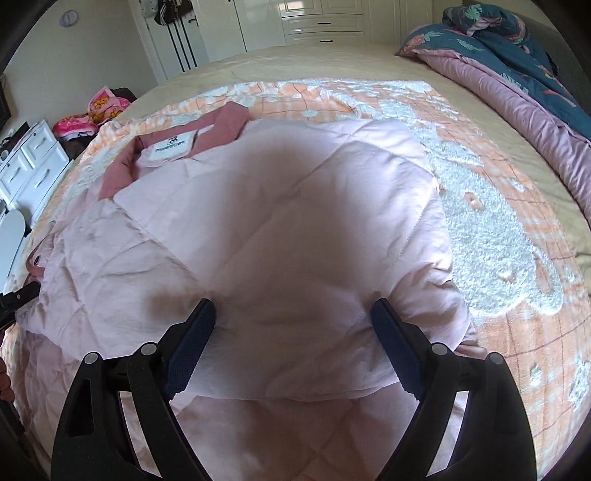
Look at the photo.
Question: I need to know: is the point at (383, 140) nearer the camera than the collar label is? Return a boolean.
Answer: True

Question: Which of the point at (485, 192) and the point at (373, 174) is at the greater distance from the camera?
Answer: The point at (485, 192).

